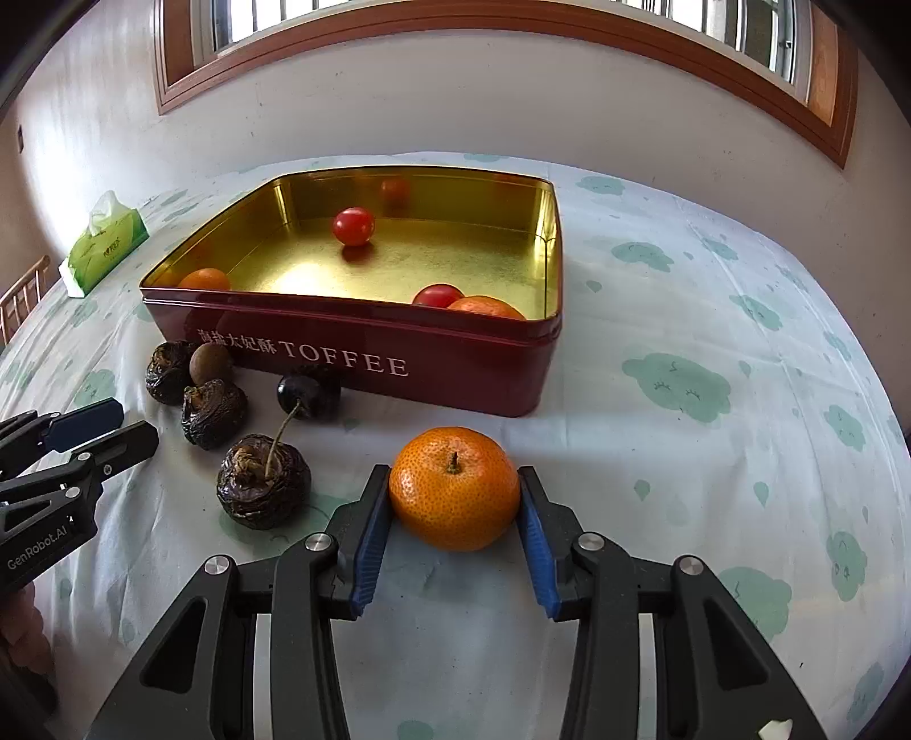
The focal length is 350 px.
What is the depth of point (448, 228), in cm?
25.8
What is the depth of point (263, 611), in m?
0.062
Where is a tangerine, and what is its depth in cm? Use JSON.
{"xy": [454, 481], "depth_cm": 9.6}
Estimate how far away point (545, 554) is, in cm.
7.7
